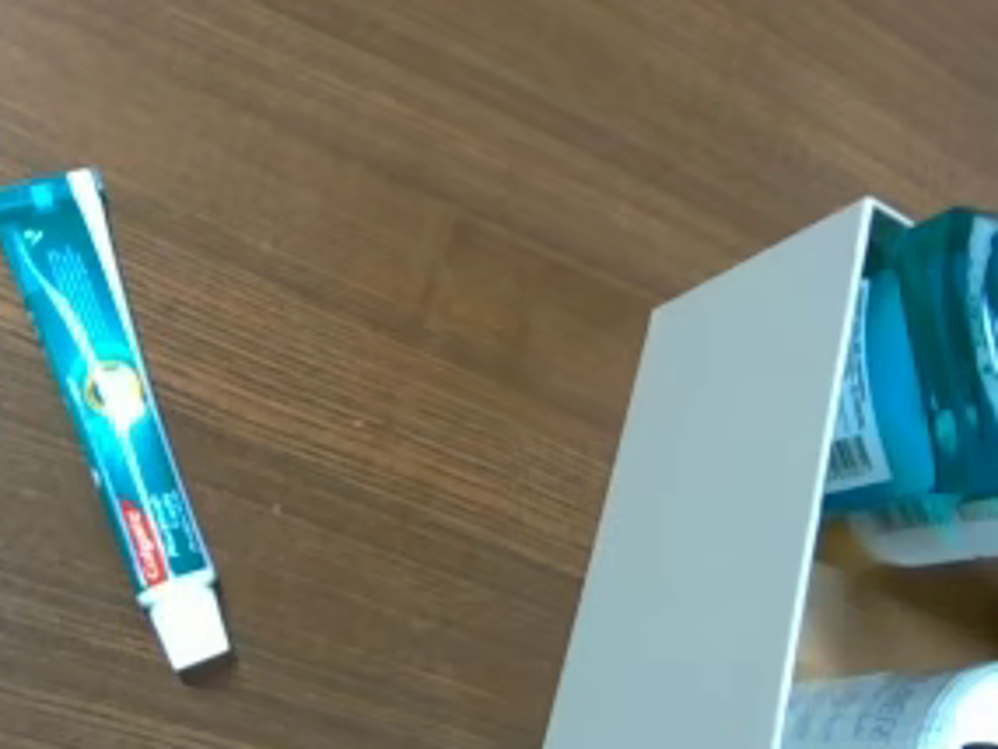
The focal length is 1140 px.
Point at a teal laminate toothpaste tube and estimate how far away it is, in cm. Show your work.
Location: (50, 215)
Edges: (37, 180), (181, 670)
Span in pixels = √((181 - 37)² + (670 - 180)²) = 511 px
Physical span ≈ 14.2 cm
Distance = focal length · physical span / span in pixels = 1140 · 14.2 / 511 = 31.7 cm
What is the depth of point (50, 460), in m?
0.312
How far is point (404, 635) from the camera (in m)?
0.340
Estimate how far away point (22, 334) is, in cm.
31.7
